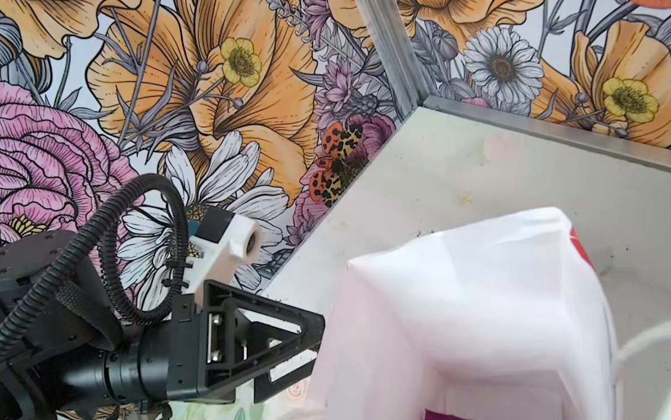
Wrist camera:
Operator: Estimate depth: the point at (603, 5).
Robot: 40.9 cm
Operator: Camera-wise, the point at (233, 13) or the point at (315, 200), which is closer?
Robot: the point at (233, 13)
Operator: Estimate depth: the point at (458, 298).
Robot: 24.3 cm
